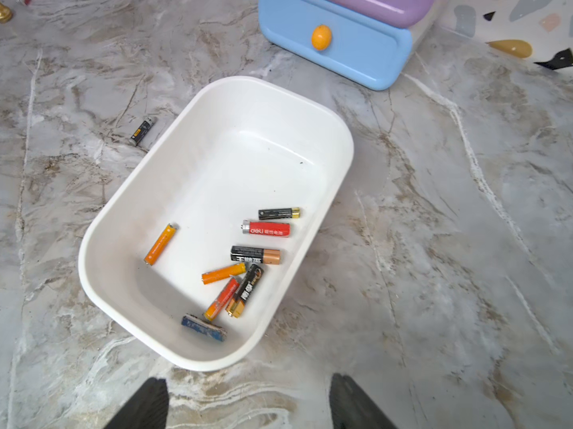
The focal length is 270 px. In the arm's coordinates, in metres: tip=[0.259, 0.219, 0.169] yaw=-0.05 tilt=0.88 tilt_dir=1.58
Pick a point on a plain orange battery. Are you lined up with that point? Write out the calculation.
Plain orange battery: pixel (230, 289)
Spot straight below the gripper: (262, 375)
Offset right in the image ≈ -0.029 m
Offset up in the image ≈ 0.069 m
Image right, in the arm's axes = (cos(yaw), sin(yaw)) = (cos(-0.05), sin(-0.05)) = (0.999, -0.050)
Image up, in the arm's axes = (-sin(yaw), cos(yaw)) = (0.050, 0.999)
Move = offset right × image right + offset up × image up = -0.029 × (0.999, -0.050) + 0.069 × (0.050, 0.999) = (-0.026, 0.070) m
Goal = tip + move = (0.259, 0.219) + (-0.026, 0.070) = (0.233, 0.289) m
Distance to move = √((-0.026)² + 0.070²) = 0.075 m
Lined up (within 0.02 m)? 0.075 ≥ 0.02, so no
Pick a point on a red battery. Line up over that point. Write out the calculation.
Red battery: pixel (251, 228)
Spot straight below the gripper: (262, 375)
Offset right in the image ≈ -0.010 m
Offset up in the image ≈ 0.128 m
Image right, in the arm's axes = (cos(yaw), sin(yaw)) = (cos(-0.05), sin(-0.05)) = (0.999, -0.050)
Image up, in the arm's axes = (-sin(yaw), cos(yaw)) = (0.050, 0.999)
Move = offset right × image right + offset up × image up = -0.010 × (0.999, -0.050) + 0.128 × (0.050, 0.999) = (-0.004, 0.128) m
Goal = tip + move = (0.259, 0.219) + (-0.004, 0.128) = (0.255, 0.347) m
Distance to move = √((-0.004)² + 0.128²) = 0.128 m
Lined up already (within 0.02 m)? 0.128 ≥ 0.02, so no
